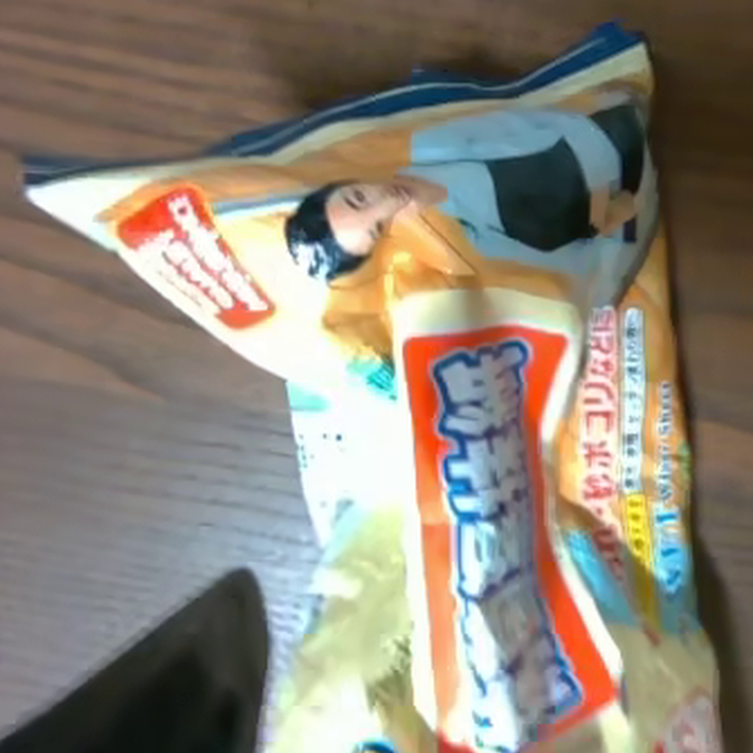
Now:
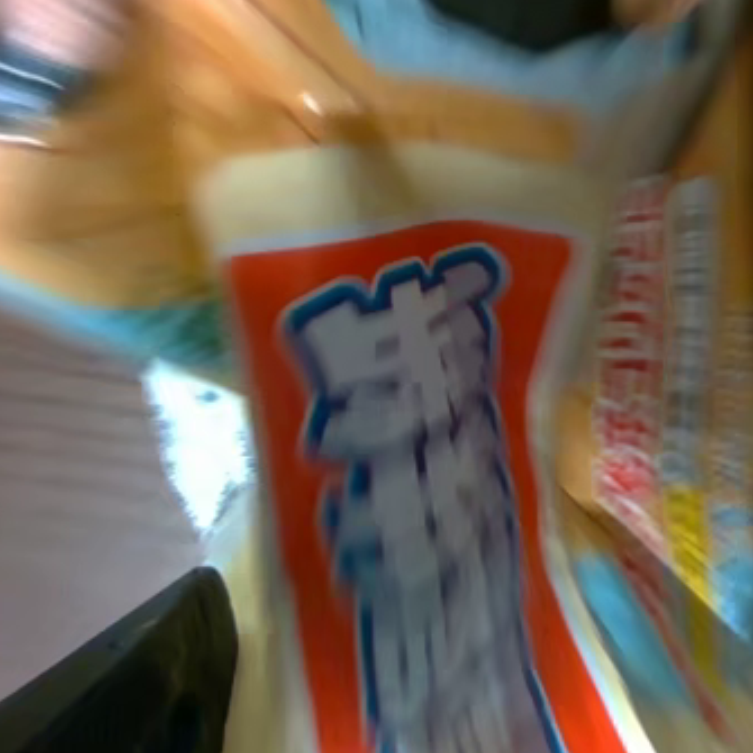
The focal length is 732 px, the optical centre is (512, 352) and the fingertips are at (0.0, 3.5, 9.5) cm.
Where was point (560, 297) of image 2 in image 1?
[559, 368]
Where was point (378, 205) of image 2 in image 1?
[475, 316]
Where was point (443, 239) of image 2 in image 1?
[503, 334]
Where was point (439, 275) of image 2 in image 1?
[500, 352]
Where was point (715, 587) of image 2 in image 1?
[661, 566]
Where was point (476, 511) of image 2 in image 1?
[514, 482]
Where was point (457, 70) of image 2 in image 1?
[515, 256]
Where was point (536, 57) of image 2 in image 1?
[550, 250]
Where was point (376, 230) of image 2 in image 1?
[474, 327]
